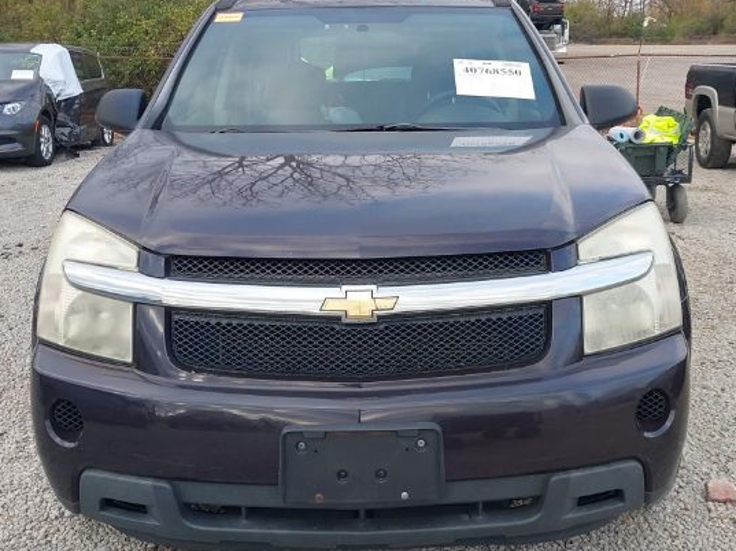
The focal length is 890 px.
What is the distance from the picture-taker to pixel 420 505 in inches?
90.2

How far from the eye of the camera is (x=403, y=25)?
153 inches

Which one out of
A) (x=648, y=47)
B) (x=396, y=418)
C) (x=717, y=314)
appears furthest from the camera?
(x=648, y=47)

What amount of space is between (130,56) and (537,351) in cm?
1878

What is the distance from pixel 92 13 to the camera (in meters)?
21.7

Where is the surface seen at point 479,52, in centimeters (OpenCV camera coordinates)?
(47, -94, 373)

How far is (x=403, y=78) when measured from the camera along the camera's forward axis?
11.9ft

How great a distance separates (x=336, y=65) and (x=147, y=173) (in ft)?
3.80

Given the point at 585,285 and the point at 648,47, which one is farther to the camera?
the point at 648,47

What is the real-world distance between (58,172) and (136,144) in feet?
30.9

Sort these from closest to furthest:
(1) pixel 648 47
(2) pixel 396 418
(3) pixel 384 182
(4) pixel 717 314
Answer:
1. (2) pixel 396 418
2. (3) pixel 384 182
3. (4) pixel 717 314
4. (1) pixel 648 47

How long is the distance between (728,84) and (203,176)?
31.3 ft

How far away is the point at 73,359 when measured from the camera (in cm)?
247

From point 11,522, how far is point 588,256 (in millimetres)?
2211

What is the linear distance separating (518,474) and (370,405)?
1.42 feet

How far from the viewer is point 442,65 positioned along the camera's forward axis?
366cm

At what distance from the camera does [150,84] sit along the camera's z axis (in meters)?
19.5

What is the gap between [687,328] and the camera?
2613 mm

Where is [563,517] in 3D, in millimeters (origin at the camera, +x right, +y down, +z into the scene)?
(520, 641, 2349)

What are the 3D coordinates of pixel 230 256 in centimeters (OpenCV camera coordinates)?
(-36, -5, 236)

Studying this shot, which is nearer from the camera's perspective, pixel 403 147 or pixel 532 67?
pixel 403 147

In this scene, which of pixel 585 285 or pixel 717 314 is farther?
pixel 717 314

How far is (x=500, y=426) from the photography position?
7.43ft
